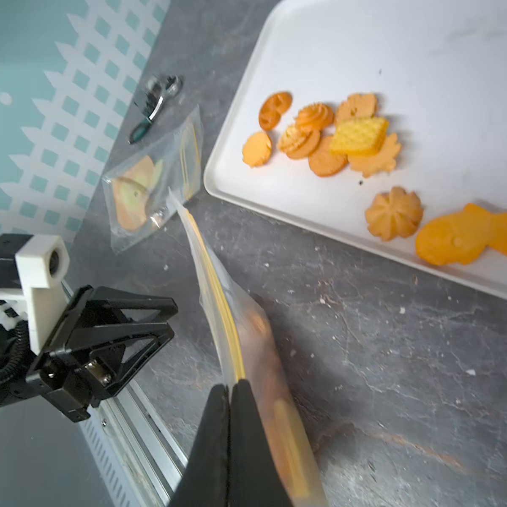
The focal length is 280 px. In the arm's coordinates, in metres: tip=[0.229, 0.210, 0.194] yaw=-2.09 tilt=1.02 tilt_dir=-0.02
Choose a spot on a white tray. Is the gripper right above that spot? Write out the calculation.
White tray: pixel (505, 83)
Going straight down, the gripper lands at: (366, 386)
Offset right in the image ≈ 0.137 m
Offset up in the image ≈ 0.205 m
Image right, in the arm's axes = (cos(yaw), sin(yaw)) = (cos(-2.09), sin(-2.09)) = (-0.496, -0.868)
Image up, in the arm's axes = (-sin(yaw), cos(yaw)) = (0.868, -0.496)
Move = offset right × image right + offset up × image up = 0.137 × (-0.496, -0.868) + 0.205 × (0.868, -0.496) = (0.110, -0.221) m
New position = tip + move = (0.229, 0.210) + (0.110, -0.221) = (0.339, -0.011) m
Distance to move = √(0.110² + (-0.221)²) = 0.247 m
Lined up (within 0.02 m)? 0.247 ≥ 0.02, so no
